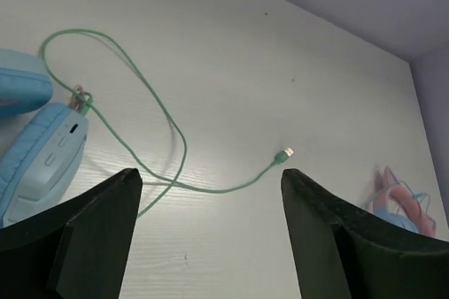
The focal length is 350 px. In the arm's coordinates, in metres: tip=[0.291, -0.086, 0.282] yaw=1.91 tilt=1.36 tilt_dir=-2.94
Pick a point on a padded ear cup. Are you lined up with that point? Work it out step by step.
Padded ear cup: at (14, 163)
Going straight down, the gripper lands at: (77, 244)
Error right in the image ≈ -0.074 m
Error up in the image ≈ 0.047 m
Image right, in the arm's axes = (cos(yaw), sin(yaw)) = (cos(1.91), sin(1.91)) = (-0.333, 0.943)
Image up, in the arm's axes = (-sin(yaw), cos(yaw)) = (-0.943, -0.333)
Move = error right × image right + error up × image up = -0.074 × (-0.333, 0.943) + 0.047 × (-0.943, -0.333) = (-0.020, -0.085) m
New position = tip + move = (0.291, -0.086) + (-0.020, -0.085) = (0.271, -0.171) m
Length of the move = √((-0.020)² + (-0.085)²) = 0.087 m
Lined up (within 0.02 m)? 0.087 ≥ 0.02, so no
